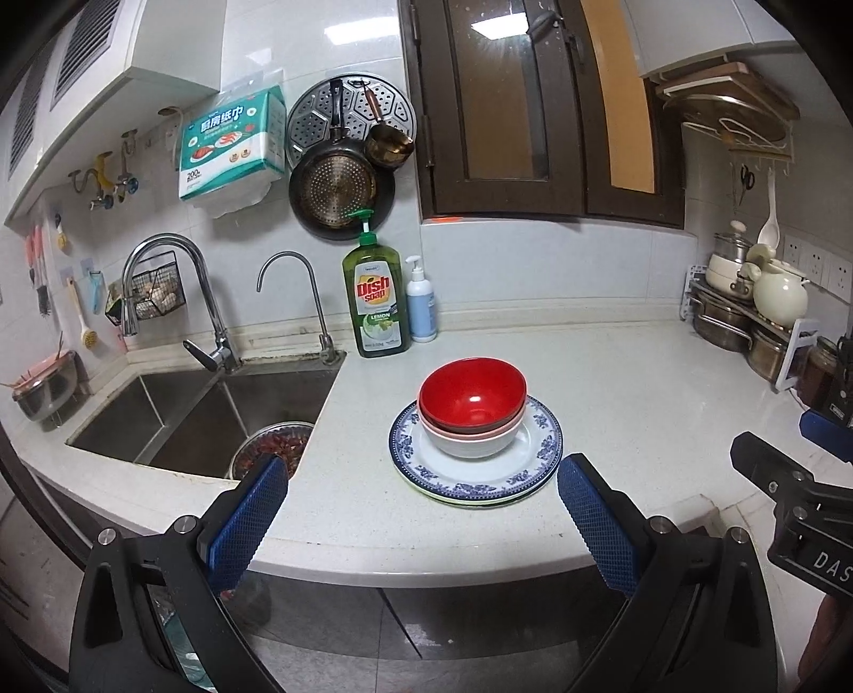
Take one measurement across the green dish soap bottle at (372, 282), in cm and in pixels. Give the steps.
Physical size ≈ 10.3 cm
Opposite edges: (346, 287), (402, 277)
Apparent size = √((402 - 346)² + (287 - 277)²) = 57 px
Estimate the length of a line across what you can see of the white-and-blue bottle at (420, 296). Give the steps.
Physical size ≈ 17.5 cm
Opposite edges: (417, 255), (424, 342)
Apparent size = √((424 - 417)² + (342 - 255)²) = 87 px
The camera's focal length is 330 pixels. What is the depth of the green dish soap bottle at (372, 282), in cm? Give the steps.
Distance from the camera = focal length × physical size / apparent size = 330 × 10.3 / 57 = 59.6 cm
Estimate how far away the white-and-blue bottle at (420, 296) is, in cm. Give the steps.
Distance from the camera = focal length × physical size / apparent size = 330 × 17.5 / 87 = 66.4 cm
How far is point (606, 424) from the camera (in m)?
0.396
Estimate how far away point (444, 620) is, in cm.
30.7
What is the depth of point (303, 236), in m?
0.627
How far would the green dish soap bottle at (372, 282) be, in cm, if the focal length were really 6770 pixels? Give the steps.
Distance from the camera = focal length × physical size / apparent size = 6770 × 10.3 / 57 = 1223.4 cm
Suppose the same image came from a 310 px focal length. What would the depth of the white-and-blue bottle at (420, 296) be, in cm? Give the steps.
Distance from the camera = focal length × physical size / apparent size = 310 × 17.5 / 87 = 62.4 cm
